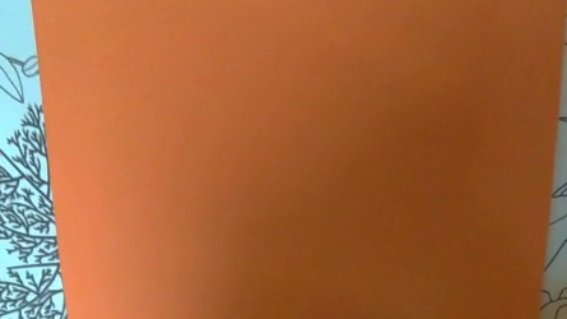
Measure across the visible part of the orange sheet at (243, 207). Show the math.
Physical span ~ 9.5 cm
Edges: (56, 207), (547, 207)
Span in pixels = 547 - 56 = 491 px
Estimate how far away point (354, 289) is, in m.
0.092
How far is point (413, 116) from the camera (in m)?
0.084
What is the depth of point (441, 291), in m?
0.089
